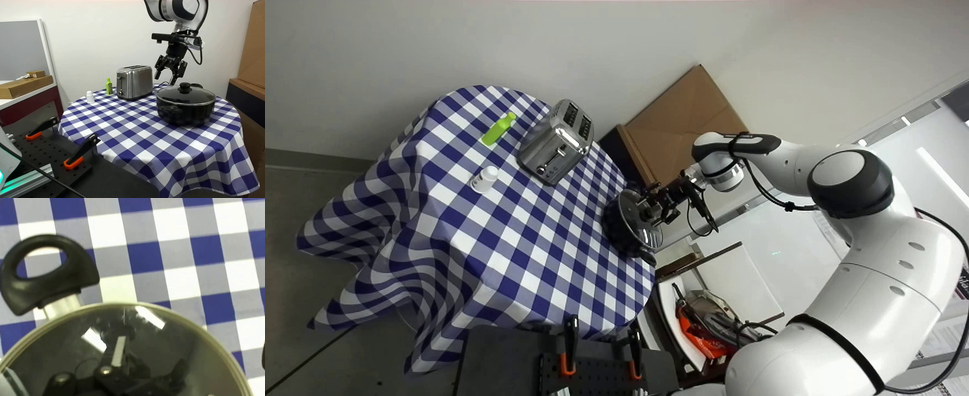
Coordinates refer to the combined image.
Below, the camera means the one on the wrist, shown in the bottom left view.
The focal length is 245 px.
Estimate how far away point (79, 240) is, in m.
0.322
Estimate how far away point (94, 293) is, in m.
0.321
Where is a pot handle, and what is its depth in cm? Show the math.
Location: (48, 285)
Edge pixels: (31, 236), (56, 300)
Span in pixels = √((56 − 31)² + (300 − 236)²) = 69 px
Actual span ≈ 5.8 cm
Distance = focal length × actual span / span in pixels = 245 × 5.8 / 69 = 20.6 cm
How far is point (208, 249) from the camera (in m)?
0.339
